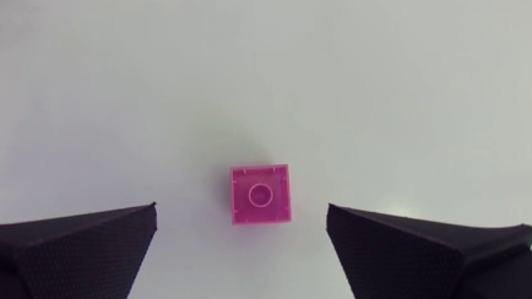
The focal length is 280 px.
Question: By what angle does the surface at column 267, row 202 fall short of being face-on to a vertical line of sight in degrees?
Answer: Approximately 4°

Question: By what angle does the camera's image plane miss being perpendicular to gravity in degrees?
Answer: Approximately 11°

